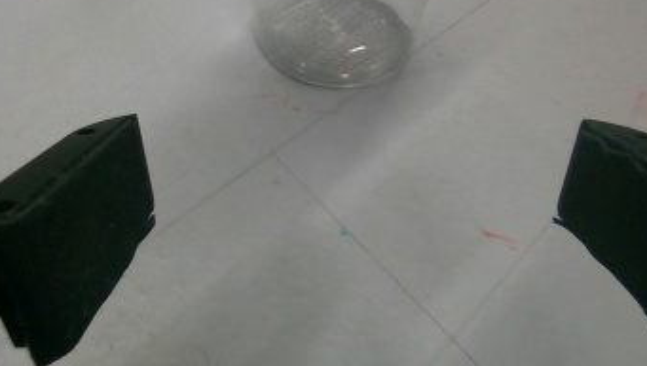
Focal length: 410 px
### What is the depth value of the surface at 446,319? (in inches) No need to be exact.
5 inches.

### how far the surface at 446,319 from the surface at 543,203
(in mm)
63 millimeters.

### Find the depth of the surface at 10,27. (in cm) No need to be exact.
18 centimeters.

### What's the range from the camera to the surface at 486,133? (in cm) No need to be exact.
17 centimeters.

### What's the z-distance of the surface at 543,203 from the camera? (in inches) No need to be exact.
6 inches.

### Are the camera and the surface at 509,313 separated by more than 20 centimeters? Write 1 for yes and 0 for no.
0

